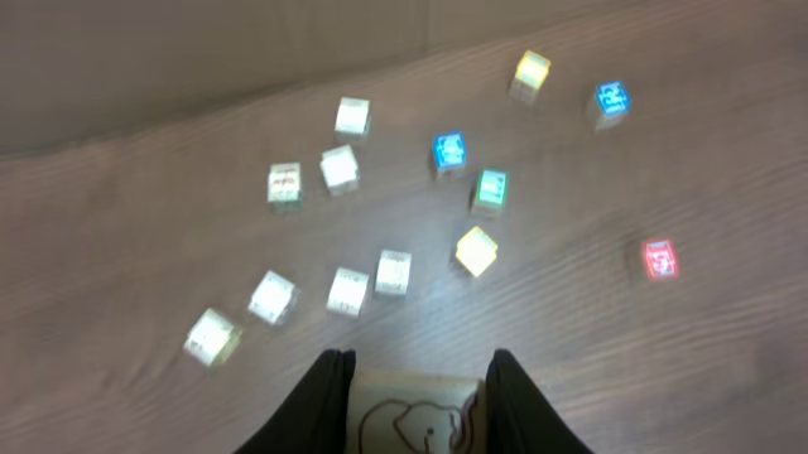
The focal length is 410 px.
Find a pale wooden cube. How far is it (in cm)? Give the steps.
Location: (273, 300)
Edges: (261, 318), (285, 280)
Apparent size = √((285 - 261)² + (318 - 280)²) = 45 px
Actual size ≈ 4.0 cm
Distance from the camera = focal length × actual size / apparent size = 410 × 4.0 / 45 = 36.4 cm
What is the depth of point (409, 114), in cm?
46.3
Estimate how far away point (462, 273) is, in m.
0.411
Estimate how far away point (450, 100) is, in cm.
46.9
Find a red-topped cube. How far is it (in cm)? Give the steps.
Location: (660, 257)
Edges: (658, 239), (663, 280)
Apparent size = √((663 - 658)² + (280 - 239)²) = 41 px
Actual size ≈ 3.9 cm
Distance from the camera = focal length × actual size / apparent size = 410 × 3.9 / 41 = 39.0 cm
